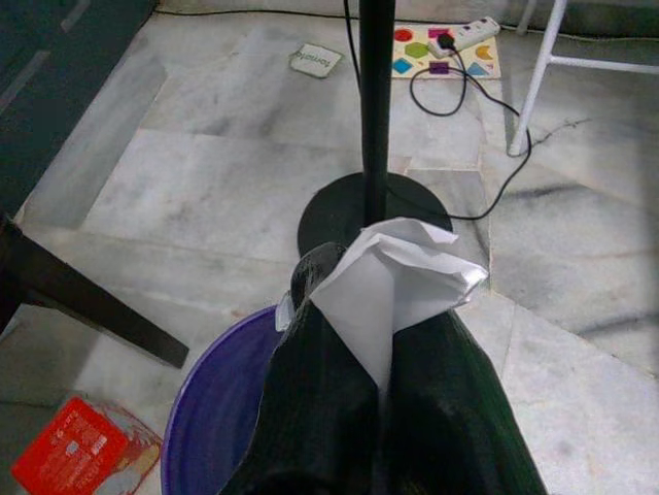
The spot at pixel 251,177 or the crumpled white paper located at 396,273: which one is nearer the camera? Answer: the crumpled white paper located at 396,273
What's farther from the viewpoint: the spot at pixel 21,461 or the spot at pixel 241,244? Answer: the spot at pixel 241,244
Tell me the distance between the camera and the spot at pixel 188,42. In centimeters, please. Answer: 109.6 cm
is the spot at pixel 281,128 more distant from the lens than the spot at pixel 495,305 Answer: yes
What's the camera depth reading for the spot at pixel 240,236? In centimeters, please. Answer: 81.5 cm
